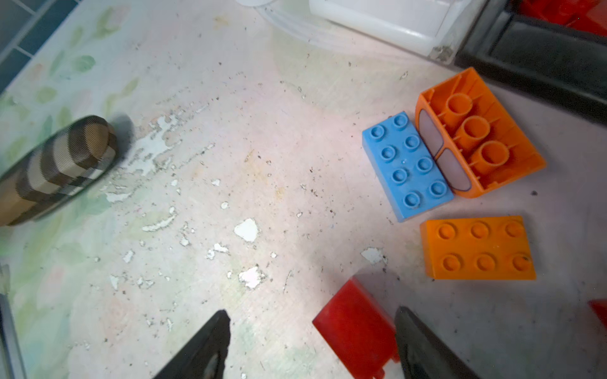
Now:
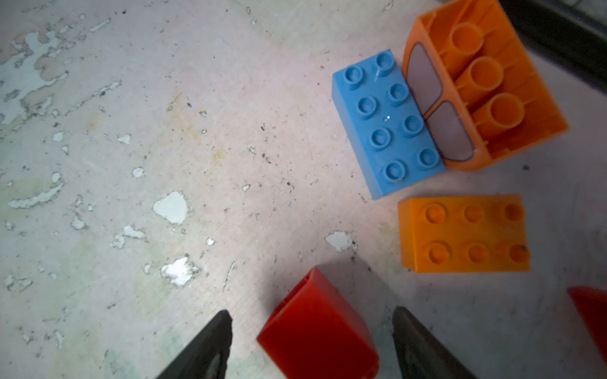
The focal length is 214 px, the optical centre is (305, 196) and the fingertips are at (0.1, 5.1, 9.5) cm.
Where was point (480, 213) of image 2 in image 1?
[484, 230]
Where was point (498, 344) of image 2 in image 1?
[521, 350]
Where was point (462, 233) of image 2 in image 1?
[470, 246]
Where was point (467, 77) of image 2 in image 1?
[462, 131]
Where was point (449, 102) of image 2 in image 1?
[449, 149]
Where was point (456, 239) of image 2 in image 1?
[465, 252]
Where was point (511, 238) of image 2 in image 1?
[514, 250]
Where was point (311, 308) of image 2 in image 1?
[349, 309]
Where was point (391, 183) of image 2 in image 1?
[410, 209]
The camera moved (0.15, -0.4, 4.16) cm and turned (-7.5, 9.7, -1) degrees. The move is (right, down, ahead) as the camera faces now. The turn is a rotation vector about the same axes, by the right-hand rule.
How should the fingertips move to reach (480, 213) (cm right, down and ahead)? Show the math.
In image 1: (484, 230)
Lens distortion: small
With the camera's turn undone = (484, 230) rotated by (7.5, -9.7, 1) degrees = (428, 202)
Shift in x = 428 - 480 = -52 px
Pixels from centre = 428 - 305 = 123 px
Depth = (focal length * move right - pixels from centre * move ahead) / shift = (214 * 0.15 - 123 * 4.16) / (-52) = (32.1 - 511.68) / (-52) = -479.58 / (-52) = 9.2 cm
Right of the camera = (x - centre x) * depth / focal length = (480 - 305) * 9.2 / 214 = 7.5 cm
Down from the camera = (y - centre y) * depth / focal length = (213 - 196) * 9.2 / 214 = 0.7 cm
From the fingertips = (right, down, depth) - fingertips = (7.5, 0.7, 9.2) - (0.1, 5.1, 9.5) = (7.4, -4.4, -0.3) cm
Between the fingers? no
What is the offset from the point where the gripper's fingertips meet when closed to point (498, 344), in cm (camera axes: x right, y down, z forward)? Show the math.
In image 1: (521, 350)
Lens distortion: small
With the camera's turn undone = (521, 350) rotated by (7.5, -9.7, 1) degrees = (444, 298)
Shift in x = 444 - 498 = -54 px
Pixels from centre = 444 - 305 = 139 px
Depth = (focal length * move right - pixels from centre * move ahead) / shift = (214 * 0.15 - 139 * 4.16) / (-54) = (32.1 - 578.24) / (-54) = -546.14 / (-54) = 10.1 cm
Right of the camera: about 9.1 cm
Down from the camera: about 6.5 cm
From the fingertips = (right, down, depth) - fingertips = (9.1, 6.5, 10.1) - (0.1, 5.1, 9.5) = (9.0, 1.4, 0.6) cm
Between the fingers? no
